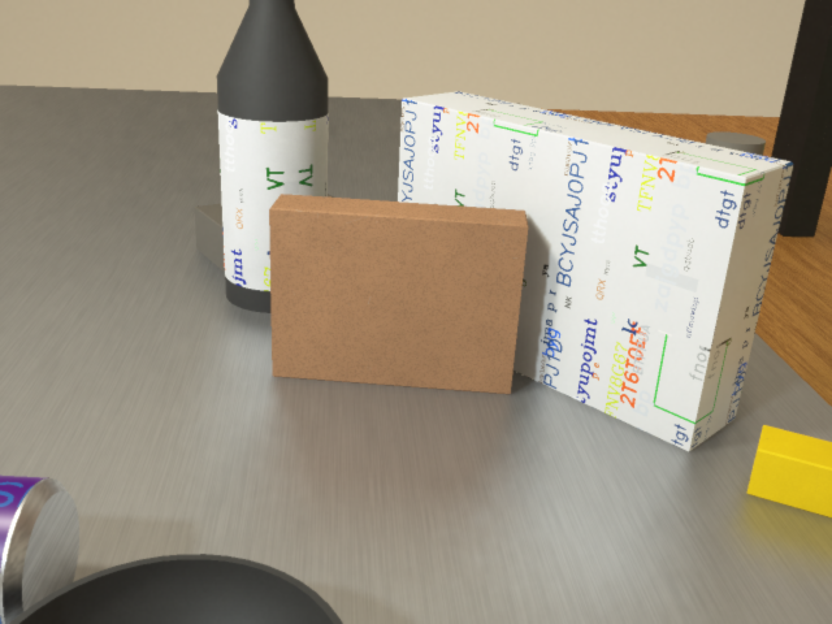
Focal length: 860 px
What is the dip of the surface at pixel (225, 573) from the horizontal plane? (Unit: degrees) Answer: About 77°
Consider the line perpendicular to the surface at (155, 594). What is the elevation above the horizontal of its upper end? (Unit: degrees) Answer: About 26°
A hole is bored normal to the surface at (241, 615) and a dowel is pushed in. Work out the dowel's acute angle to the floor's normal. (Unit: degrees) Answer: About 56°
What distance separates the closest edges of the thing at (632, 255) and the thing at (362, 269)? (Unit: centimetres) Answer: About 0.3 centimetres
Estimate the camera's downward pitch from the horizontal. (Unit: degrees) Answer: About 24°
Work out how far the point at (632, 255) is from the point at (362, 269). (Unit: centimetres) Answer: About 13.2 centimetres
